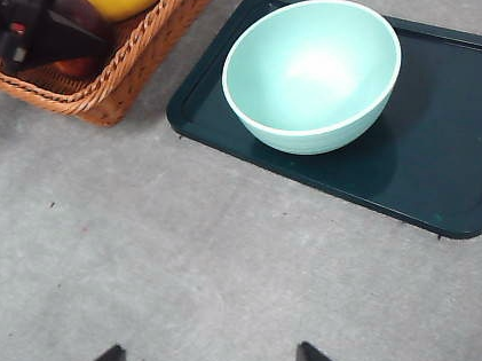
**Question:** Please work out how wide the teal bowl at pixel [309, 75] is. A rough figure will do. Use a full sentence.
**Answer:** The real-world width of the teal bowl at pixel [309, 75] is close to 5in.

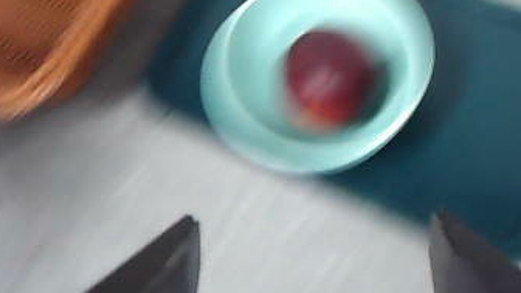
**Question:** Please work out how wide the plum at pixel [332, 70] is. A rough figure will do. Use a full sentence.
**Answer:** The real-world width of the plum at pixel [332, 70] is close to 2in.

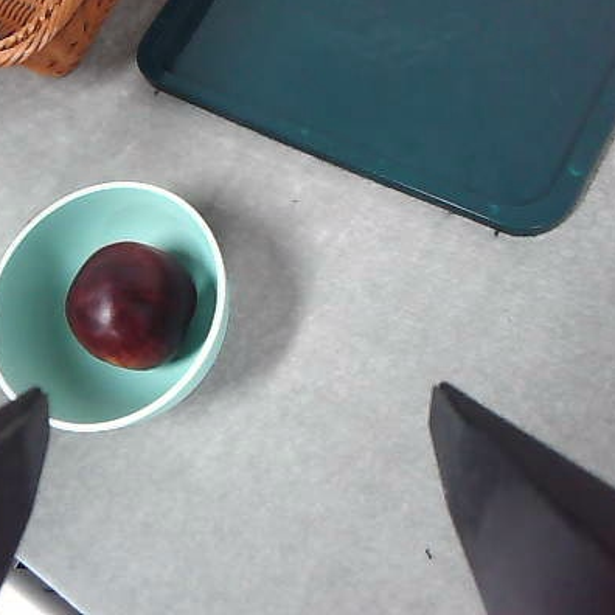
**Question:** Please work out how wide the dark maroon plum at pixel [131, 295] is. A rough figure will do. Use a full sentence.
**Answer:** The real-world width of the dark maroon plum at pixel [131, 295] is close to 2in.

